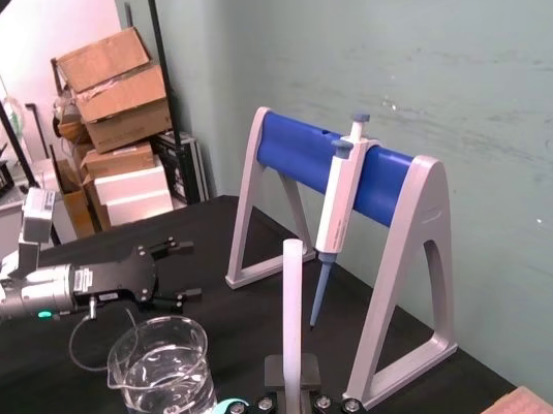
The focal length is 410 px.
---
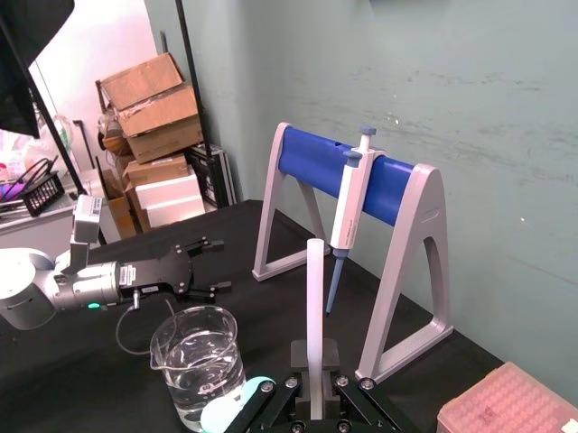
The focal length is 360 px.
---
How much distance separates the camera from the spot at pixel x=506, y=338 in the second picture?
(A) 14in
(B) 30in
B
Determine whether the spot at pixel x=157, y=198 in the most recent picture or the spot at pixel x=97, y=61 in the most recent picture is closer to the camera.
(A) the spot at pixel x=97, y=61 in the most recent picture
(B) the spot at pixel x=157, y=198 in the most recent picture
B
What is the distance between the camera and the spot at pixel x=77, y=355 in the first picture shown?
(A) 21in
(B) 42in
A
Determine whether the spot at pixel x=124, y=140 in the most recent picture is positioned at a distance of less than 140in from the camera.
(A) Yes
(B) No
A
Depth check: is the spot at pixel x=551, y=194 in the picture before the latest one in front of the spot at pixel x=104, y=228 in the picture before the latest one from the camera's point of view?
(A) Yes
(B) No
A
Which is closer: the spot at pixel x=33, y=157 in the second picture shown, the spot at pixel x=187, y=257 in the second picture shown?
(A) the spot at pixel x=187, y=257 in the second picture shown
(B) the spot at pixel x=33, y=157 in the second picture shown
A
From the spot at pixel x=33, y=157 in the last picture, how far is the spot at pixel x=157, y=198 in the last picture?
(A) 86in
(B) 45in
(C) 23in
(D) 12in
C
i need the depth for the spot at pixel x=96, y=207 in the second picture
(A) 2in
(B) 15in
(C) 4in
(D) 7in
B
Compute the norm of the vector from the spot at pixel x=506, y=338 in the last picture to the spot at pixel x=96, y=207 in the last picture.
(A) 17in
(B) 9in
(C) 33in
C
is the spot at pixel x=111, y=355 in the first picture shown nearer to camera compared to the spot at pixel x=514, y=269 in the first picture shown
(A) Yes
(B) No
A
